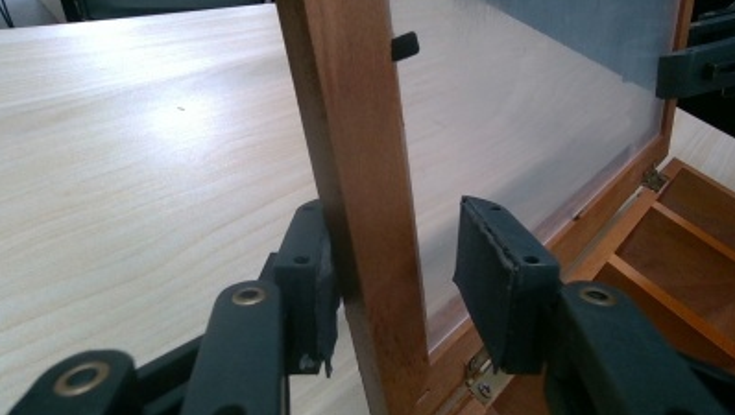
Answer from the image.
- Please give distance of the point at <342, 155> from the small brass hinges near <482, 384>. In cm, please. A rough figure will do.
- 7 centimeters
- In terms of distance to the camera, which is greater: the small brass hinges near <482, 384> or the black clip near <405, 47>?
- The small brass hinges
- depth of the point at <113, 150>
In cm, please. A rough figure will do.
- 22 centimeters
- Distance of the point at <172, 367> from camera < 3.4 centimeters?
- No
